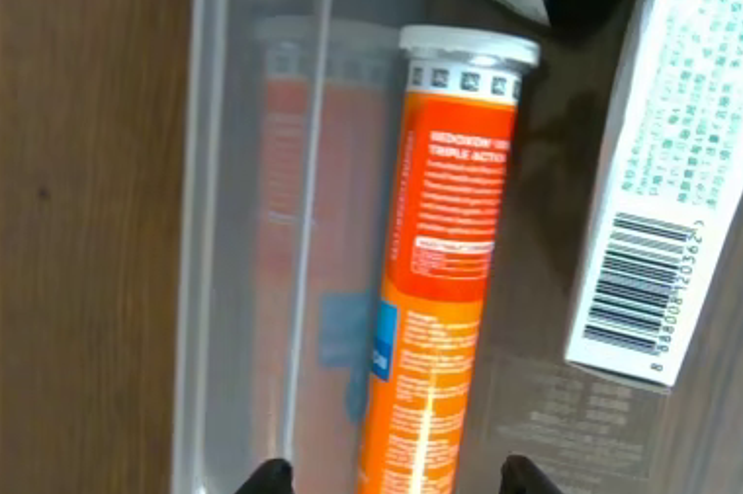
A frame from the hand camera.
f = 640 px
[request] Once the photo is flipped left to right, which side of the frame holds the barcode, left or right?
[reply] left
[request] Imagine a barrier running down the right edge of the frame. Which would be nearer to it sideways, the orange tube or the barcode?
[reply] the barcode
